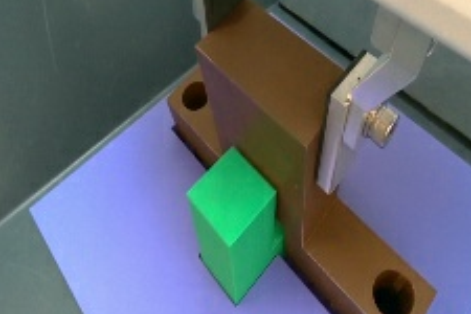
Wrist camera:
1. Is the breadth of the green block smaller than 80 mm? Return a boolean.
True
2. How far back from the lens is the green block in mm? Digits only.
147
